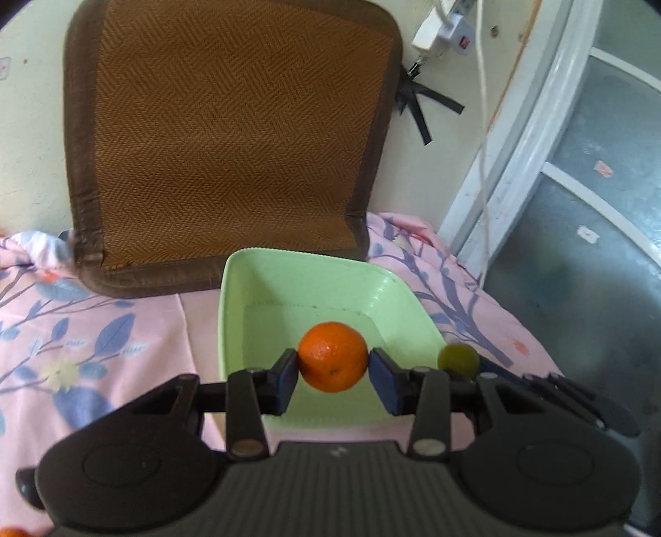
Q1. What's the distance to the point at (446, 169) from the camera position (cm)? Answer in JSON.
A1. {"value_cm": 51.1}

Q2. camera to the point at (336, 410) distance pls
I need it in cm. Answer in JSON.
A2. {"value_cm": 22.0}

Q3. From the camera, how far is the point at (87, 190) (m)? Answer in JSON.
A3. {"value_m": 0.227}

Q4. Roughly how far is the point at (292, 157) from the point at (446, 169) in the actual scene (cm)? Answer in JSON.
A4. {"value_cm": 31.7}

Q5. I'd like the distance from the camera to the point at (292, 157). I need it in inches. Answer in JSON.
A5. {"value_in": 12.9}

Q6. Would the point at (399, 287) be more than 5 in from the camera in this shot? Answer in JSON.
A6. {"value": true}

